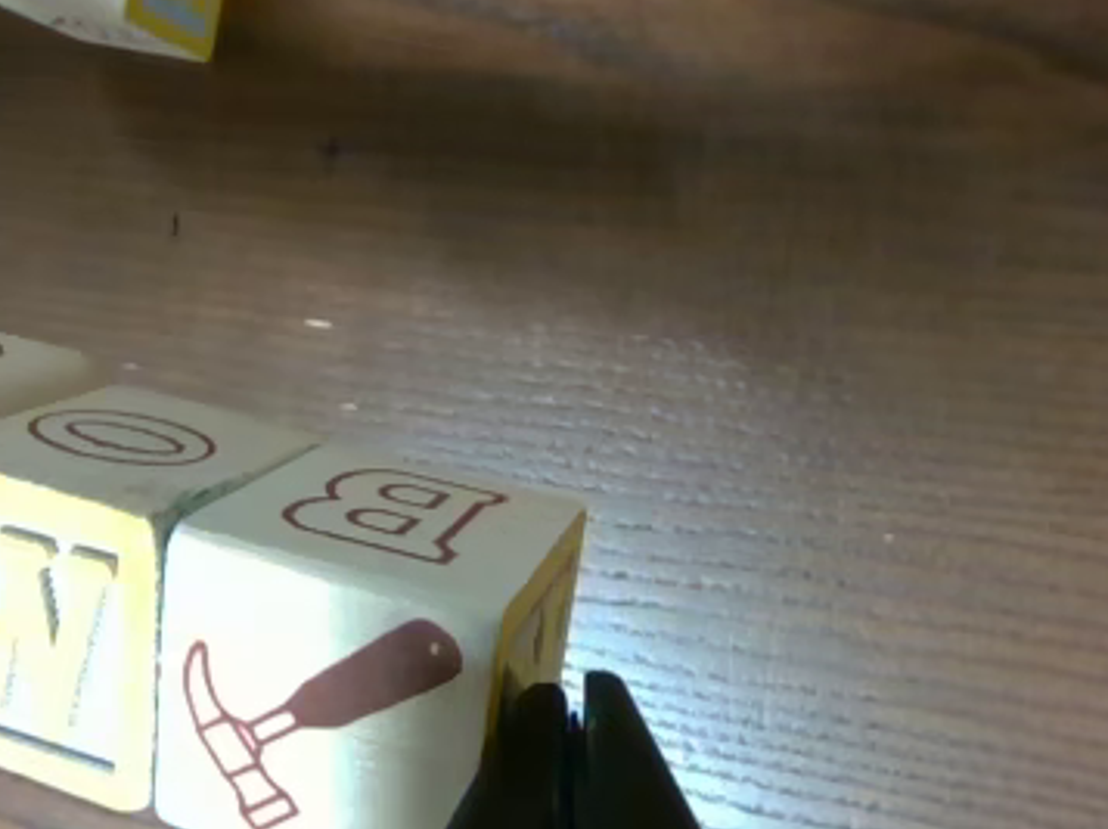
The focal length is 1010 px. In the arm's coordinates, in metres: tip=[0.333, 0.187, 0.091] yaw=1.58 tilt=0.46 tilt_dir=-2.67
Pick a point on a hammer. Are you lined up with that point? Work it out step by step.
Hammer: pixel (405, 662)
Where the gripper would land: (659, 566)
Gap right in the image ~ -0.007 m
Gap up in the image ~ 0.014 m (measured in the arm's xy plane; from this camera angle, the point appears below the landing spot)
Image right, in the arm's axes = (cos(yaw), sin(yaw)) = (cos(1.58), sin(1.58)) = (-0.009, 1.000)
Image up, in the arm's axes = (-sin(yaw), cos(yaw)) = (-1.000, -0.009)
Move = gap right * image right + gap up * image up = -0.007 * (-0.009, 1.000) + 0.014 * (-1.000, -0.009) = (-0.014, -0.007) m
Goal = tip + move = (0.333, 0.187) + (-0.014, -0.007) = (0.319, 0.180) m
Distance to move = sqrt((-0.014)**2 + (-0.007)**2) = 0.016 m
Lined up (within 0.02 m)? 0.016 < 0.02, so yes
